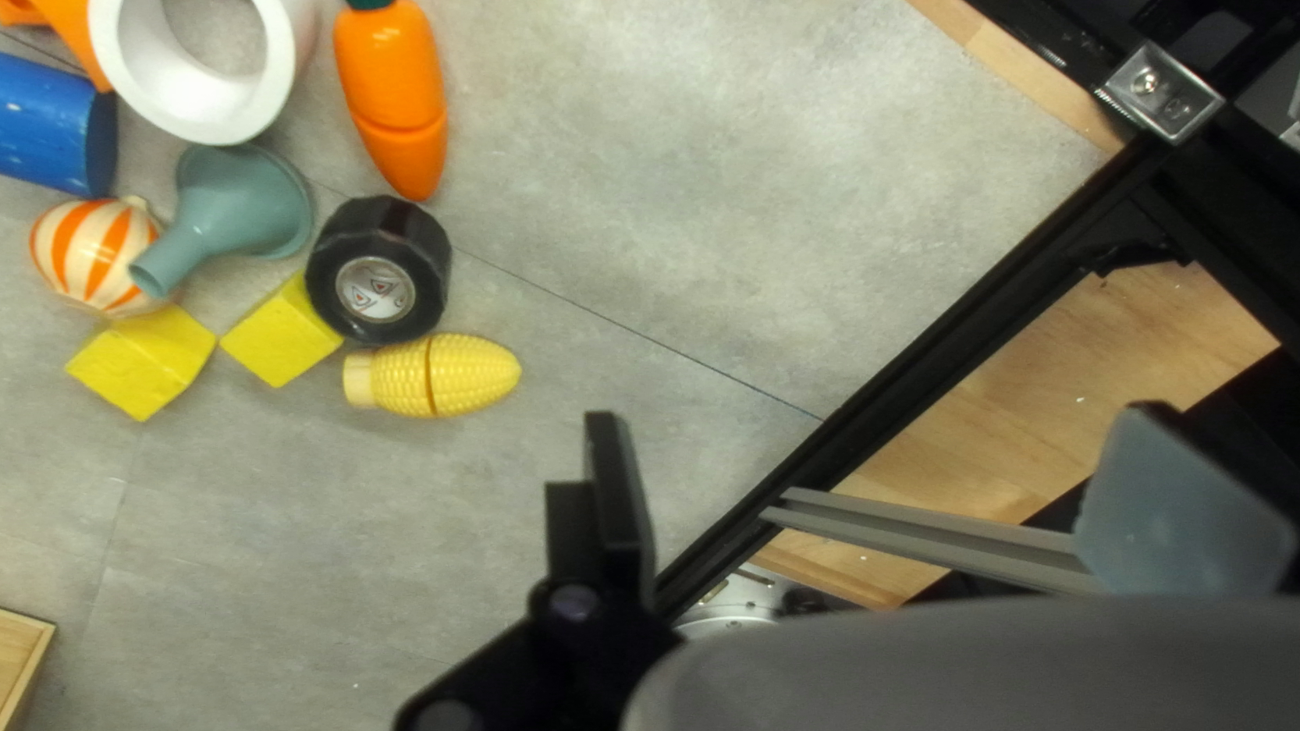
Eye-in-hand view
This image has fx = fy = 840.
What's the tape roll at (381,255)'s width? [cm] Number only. 5.4
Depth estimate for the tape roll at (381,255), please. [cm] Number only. 32.4
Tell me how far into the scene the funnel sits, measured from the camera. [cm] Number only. 32.3
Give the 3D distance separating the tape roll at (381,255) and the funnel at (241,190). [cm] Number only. 5.9
